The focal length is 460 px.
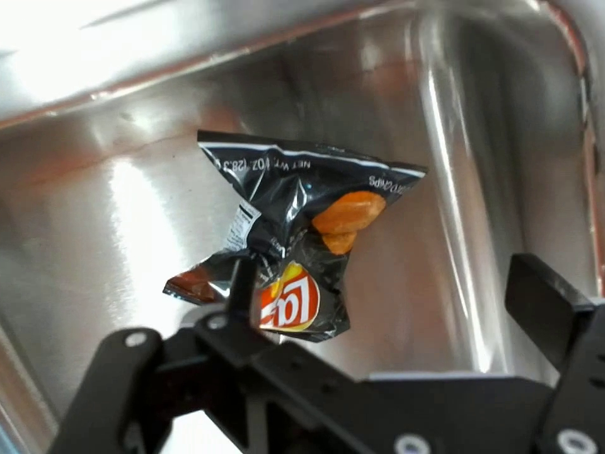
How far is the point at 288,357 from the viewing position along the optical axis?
0.306ft

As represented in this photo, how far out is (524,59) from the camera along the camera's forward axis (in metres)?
0.22

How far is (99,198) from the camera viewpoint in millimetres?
315

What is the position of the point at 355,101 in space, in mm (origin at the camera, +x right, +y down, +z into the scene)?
(33, -78, 288)

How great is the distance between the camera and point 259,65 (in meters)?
0.28

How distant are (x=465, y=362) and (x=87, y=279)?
11.31 inches

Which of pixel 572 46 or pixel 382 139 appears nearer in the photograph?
pixel 572 46

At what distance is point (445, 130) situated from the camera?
0.29 m

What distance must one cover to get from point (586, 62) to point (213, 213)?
0.23 metres

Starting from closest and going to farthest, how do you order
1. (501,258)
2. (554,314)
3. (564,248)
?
(554,314), (564,248), (501,258)

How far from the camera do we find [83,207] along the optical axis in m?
0.32

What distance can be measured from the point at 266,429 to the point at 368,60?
23.1 centimetres

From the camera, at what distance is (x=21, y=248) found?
0.32 meters

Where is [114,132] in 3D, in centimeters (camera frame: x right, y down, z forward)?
(-12.2, -6.1, 29.8)

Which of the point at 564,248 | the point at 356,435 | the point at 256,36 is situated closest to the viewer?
the point at 356,435

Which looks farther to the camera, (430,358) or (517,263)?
(430,358)

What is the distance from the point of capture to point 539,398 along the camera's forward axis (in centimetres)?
9.0

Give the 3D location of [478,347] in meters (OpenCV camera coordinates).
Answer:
(0.129, 0.089, 0.343)

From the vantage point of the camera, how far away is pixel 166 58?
193 mm

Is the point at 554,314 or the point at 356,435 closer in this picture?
the point at 356,435

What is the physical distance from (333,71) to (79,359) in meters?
0.29

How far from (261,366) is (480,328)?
28.4cm

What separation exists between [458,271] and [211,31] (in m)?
0.23
